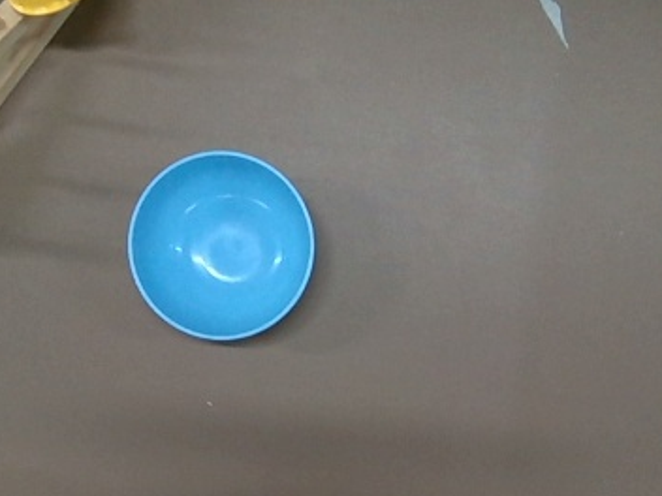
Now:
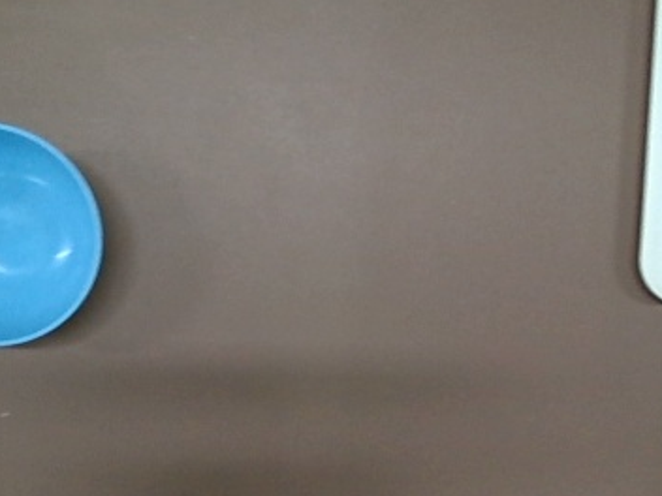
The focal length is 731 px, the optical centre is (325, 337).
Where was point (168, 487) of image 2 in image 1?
[346, 477]
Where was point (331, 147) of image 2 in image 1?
[511, 181]
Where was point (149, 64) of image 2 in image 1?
[356, 106]
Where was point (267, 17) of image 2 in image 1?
[461, 67]
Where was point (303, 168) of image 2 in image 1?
[485, 198]
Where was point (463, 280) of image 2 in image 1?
[628, 305]
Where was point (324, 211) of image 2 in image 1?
[502, 237]
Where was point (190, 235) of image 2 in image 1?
[382, 254]
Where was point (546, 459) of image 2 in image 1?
out of view
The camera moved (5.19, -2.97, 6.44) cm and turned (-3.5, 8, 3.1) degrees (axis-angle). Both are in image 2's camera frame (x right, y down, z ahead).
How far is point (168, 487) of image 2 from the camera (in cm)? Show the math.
Match in image 1: (346, 477)
Lens distortion: small
With the camera's turn undone = (346, 477) rotated by (3.5, -8, -3.1) degrees = (250, 433)
Parallax in x = 250 - 168 = 82 px
Pixels from centre = 250 - 325 = -75 px
Depth = (focal length * move right - pixels from centre * move ahead) / parallax = (731 * 5.19 - (-75) * 6.44) / 82 = (3793.89 - (-483)) / 82 = 4276.89 / 82 = 52.2 cm
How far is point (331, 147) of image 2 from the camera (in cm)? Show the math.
Match in image 1: (511, 181)
Lens distortion: small
With the camera's turn undone = (511, 181) rotated by (3.5, -8, -3.1) degrees = (398, 131)
Parallax in x = 398 - 331 = 67 px
Pixels from centre = 398 - 325 = 73 px
Depth = (focal length * move right - pixels from centre * move ahead) / parallax = (731 * 5.19 - 73 * 6.44) / 67 = (3793.89 - 470.12) / 67 = 3323.77 / 67 = 49.6 cm
